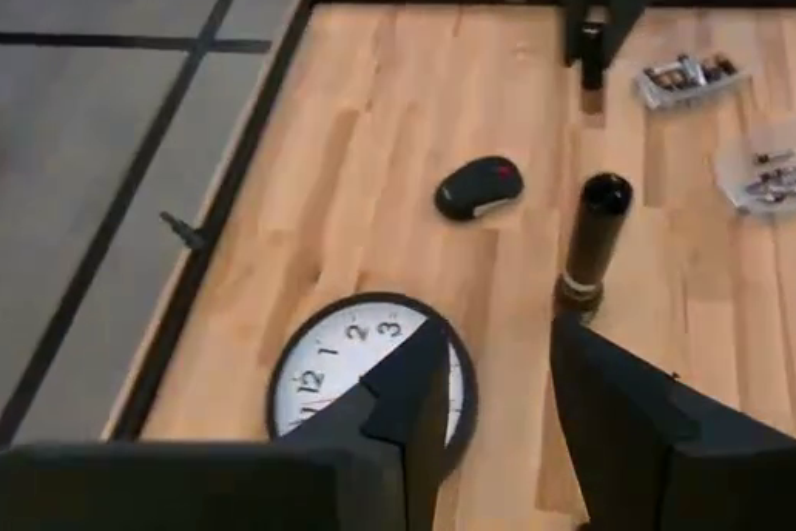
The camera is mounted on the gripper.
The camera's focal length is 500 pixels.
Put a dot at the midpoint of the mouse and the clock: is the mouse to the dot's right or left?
right
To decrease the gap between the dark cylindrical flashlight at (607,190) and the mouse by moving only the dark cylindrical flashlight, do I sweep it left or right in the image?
left
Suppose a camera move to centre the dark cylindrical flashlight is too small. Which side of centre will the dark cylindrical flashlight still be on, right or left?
right
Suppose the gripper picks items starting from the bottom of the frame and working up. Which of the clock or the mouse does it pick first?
the clock
